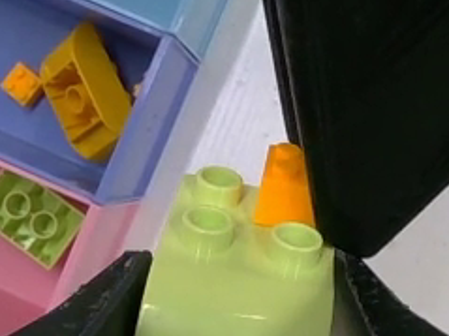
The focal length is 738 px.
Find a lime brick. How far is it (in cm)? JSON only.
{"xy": [227, 325], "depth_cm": 11.7}
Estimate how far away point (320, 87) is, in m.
0.114
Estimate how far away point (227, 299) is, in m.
0.119
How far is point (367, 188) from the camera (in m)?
0.126
